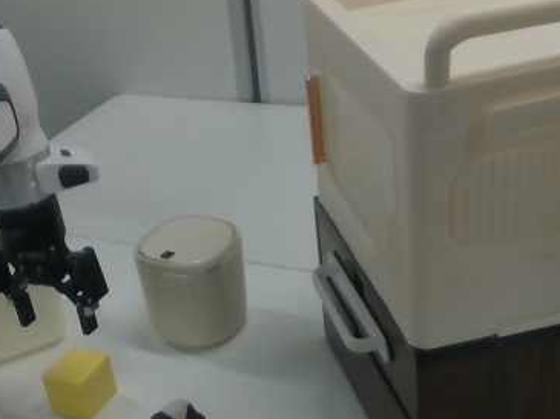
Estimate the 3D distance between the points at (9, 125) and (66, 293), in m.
0.212
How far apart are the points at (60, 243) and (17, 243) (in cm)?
4.7
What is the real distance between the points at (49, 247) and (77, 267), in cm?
3.9
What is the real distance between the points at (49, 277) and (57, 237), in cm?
4.7
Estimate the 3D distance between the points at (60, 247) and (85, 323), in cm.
9.1
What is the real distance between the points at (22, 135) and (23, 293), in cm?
22.0
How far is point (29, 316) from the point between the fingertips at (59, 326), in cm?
4.4
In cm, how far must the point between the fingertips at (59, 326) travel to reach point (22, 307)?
4.9
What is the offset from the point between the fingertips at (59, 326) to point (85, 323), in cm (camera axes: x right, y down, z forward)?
3.6, -0.4, -3.9
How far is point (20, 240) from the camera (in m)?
0.991
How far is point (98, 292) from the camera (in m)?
1.027
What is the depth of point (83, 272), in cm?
100.3
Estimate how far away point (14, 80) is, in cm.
92.0
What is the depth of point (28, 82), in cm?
94.2
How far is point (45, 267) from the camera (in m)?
1.023
